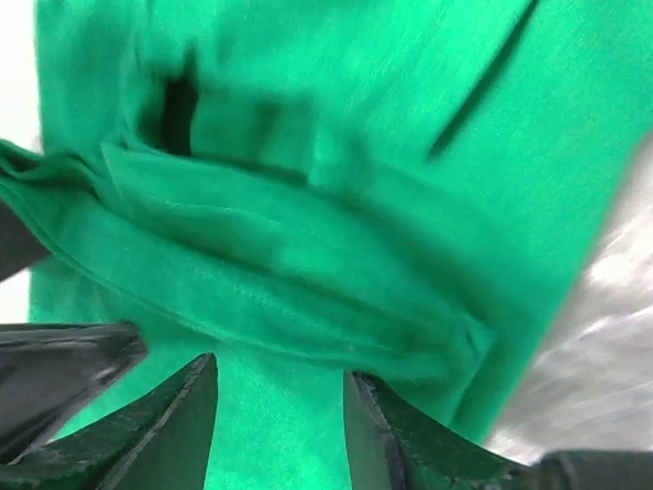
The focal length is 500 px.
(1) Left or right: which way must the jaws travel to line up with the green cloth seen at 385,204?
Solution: right
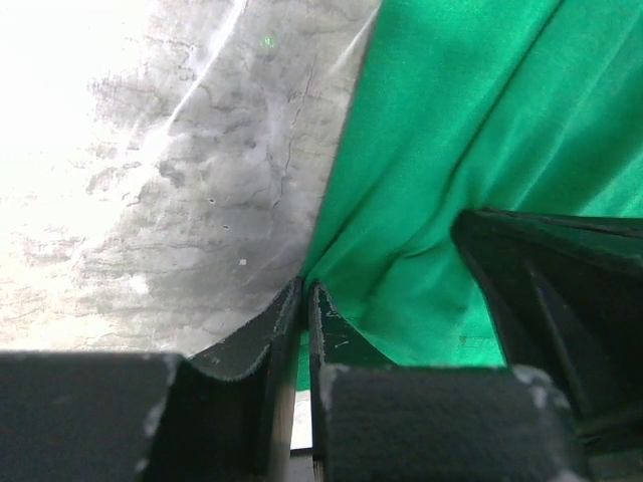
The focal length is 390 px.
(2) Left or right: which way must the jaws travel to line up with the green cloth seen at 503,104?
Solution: right
